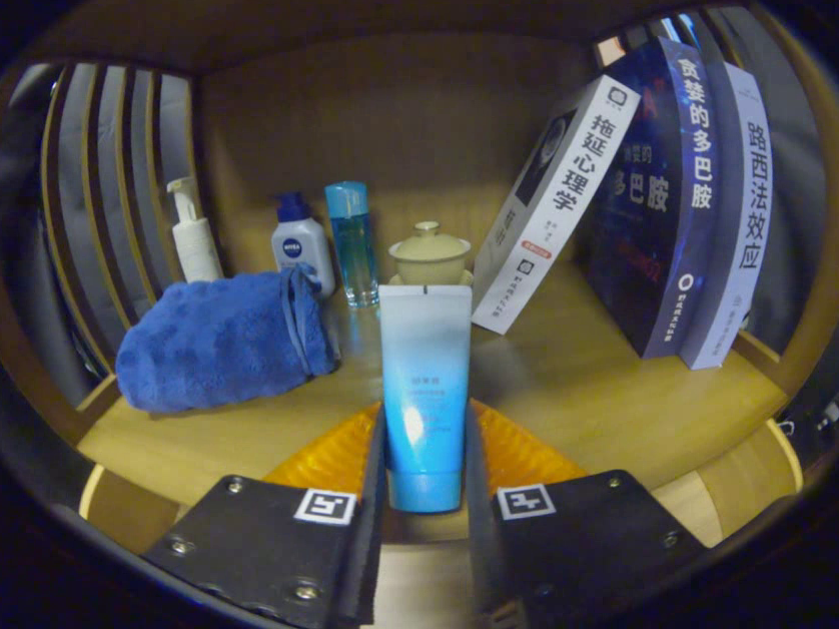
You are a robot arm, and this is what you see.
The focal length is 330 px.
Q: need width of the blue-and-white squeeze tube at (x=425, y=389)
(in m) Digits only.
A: 0.033
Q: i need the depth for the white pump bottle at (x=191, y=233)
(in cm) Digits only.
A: 28.1
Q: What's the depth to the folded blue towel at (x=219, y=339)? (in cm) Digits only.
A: 17.7
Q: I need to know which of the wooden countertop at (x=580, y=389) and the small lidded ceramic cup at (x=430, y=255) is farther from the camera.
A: small lidded ceramic cup
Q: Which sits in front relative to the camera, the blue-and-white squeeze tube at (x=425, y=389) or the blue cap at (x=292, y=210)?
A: blue-and-white squeeze tube
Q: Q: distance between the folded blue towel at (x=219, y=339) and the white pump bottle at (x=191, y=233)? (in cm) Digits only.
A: 18.8
